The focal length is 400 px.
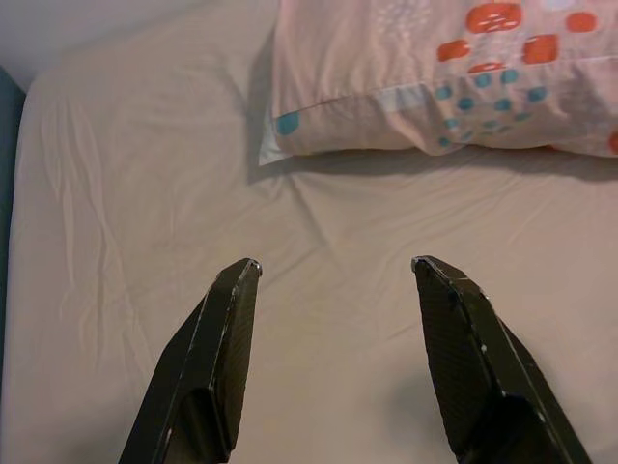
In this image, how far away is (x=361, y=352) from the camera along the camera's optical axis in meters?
0.374

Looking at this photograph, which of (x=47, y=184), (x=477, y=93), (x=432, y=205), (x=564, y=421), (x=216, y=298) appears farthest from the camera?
(x=47, y=184)

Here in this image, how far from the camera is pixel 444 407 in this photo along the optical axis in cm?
8.7

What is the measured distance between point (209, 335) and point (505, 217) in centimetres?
40.2

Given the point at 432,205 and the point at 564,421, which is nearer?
the point at 564,421

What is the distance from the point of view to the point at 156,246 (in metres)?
0.475

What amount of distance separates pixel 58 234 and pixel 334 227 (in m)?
0.359

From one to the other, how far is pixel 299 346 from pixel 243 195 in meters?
0.202

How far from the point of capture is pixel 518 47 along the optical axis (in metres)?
0.347

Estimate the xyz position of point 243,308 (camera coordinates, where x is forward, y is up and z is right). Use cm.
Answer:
(9.2, -1.8, -1.6)

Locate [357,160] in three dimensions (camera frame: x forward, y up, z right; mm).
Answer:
(478, 84, 55)

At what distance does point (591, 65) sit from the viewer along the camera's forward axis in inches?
13.09

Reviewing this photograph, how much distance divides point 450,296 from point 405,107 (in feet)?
1.085

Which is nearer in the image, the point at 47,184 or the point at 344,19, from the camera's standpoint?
the point at 344,19

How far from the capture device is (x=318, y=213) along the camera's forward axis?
45.7 centimetres

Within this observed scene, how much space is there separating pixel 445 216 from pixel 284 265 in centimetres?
18.2

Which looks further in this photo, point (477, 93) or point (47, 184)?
point (47, 184)

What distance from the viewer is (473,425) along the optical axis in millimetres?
75

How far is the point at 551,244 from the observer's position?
0.390 metres

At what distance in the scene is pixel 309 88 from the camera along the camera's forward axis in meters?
0.414

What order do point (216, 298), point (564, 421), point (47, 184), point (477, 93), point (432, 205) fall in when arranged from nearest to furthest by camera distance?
point (564, 421) → point (216, 298) → point (477, 93) → point (432, 205) → point (47, 184)

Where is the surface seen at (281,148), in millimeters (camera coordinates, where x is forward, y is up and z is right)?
(448, 93, -35)

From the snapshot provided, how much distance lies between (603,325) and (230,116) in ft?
1.648
